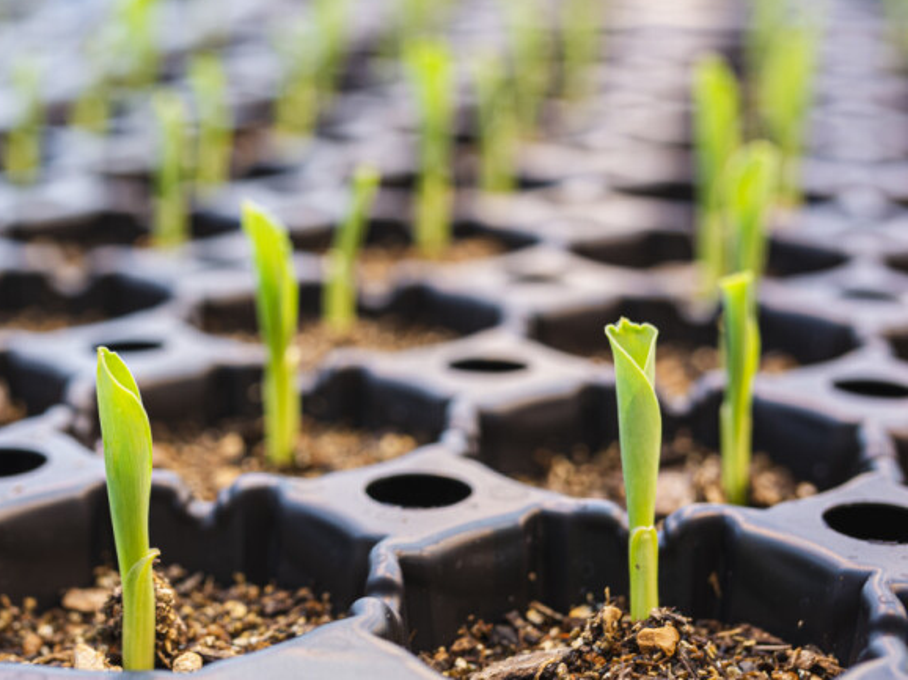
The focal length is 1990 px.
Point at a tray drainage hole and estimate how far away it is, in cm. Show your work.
Position in the image: (418, 490)
Edge pixels: (366, 490), (470, 492)
Apparent span = √((470 - 366)² + (492 - 490)²) = 104 px
Real span ≈ 1.2 cm
Depth = focal length · real span / apparent span = 1990 · 1.2 / 104 = 23.0 cm
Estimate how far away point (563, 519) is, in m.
0.223
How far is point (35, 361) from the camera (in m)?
0.285
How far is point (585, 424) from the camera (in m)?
0.270
